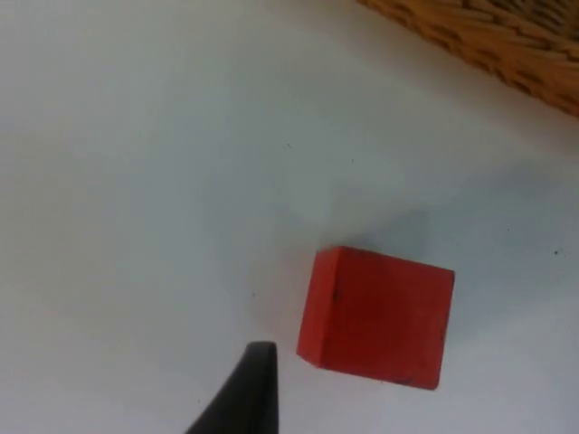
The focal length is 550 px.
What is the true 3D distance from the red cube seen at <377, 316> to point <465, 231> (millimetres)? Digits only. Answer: 90
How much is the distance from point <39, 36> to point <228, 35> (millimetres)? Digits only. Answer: 88
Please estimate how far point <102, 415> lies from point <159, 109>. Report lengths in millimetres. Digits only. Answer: 141
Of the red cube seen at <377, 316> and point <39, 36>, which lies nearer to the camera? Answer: red cube seen at <377, 316>
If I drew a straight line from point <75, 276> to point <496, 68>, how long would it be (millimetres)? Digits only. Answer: 228
